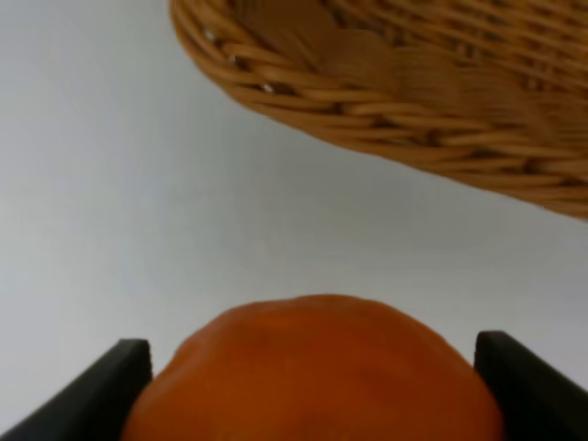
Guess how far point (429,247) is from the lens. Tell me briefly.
It's 0.201 metres away.
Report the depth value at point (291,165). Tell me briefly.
It's 0.192 metres away.
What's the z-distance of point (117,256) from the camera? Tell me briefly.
Point (117,256) sits about 0.193 metres away.
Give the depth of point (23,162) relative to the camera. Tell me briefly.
About 0.186 metres.
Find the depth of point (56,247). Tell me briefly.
Approximately 0.191 metres.
